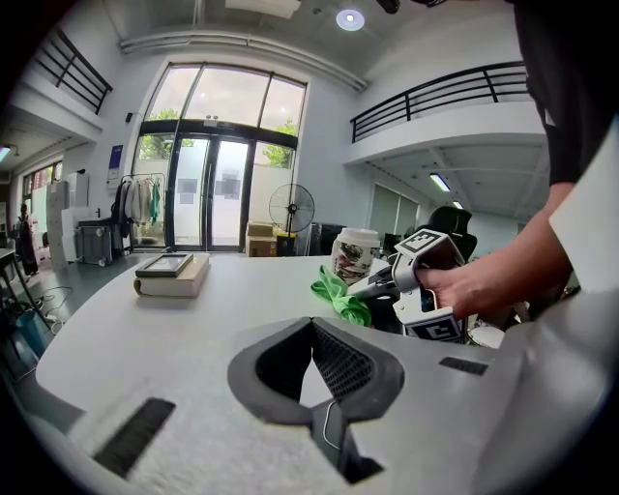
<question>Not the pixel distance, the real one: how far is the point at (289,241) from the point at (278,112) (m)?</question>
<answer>2.940</answer>
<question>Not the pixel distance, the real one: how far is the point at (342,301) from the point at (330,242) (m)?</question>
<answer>2.549</answer>
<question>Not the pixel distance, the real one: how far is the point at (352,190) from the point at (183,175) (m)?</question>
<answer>3.864</answer>
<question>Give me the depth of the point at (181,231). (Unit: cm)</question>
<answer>239.0</answer>
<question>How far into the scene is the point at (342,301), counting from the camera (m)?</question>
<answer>0.239</answer>
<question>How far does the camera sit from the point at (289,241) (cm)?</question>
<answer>284.9</answer>
